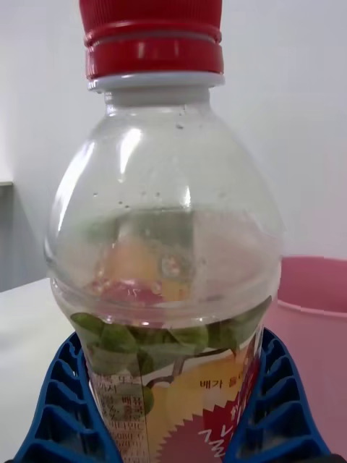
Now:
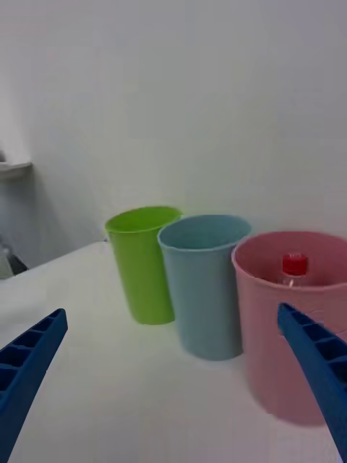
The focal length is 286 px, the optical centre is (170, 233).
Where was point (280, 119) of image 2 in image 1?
[286, 143]
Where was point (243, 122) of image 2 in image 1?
[249, 146]
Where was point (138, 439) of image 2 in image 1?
out of view
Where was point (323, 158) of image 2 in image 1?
[332, 182]
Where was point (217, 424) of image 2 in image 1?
out of view
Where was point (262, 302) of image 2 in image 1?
[285, 326]
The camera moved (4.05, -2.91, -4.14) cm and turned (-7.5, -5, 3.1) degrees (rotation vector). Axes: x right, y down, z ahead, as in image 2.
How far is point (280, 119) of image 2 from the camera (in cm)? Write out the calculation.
Match in image 1: (286, 143)
Lens distortion: small
Corrected for the turn = (286, 143) rotated by (7.5, 5, -3.1) degrees = (317, 87)
Parallax in x = 317 − 280 = 37 px
Pixels from centre = 317 − 170 = 147 px
Depth = (focal length × move right − pixels from centre × move ahead) ÷ parallax = (286 × 4.05 − 147 × (-4.14)) ÷ 37 = (1158.3 − (-608.58)) ÷ 37 = 1766.88 ÷ 37 = 47.8 cm
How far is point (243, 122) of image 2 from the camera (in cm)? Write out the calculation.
Match in image 1: (249, 146)
Lens distortion: small
Corrected for the turn = (249, 146) rotated by (7.5, 5, -3.1) degrees = (275, 95)
Parallax in x = 275 − 243 = 32 px
Pixels from centre = 275 − 170 = 105 px
Depth = (focal length × move right − pixels from centre × move ahead) ÷ parallax = (286 × 4.05 − 105 × (-4.14)) ÷ 32 = (1158.3 − (-434.7)) ÷ 32 = 1593 ÷ 32 = 49.8 cm
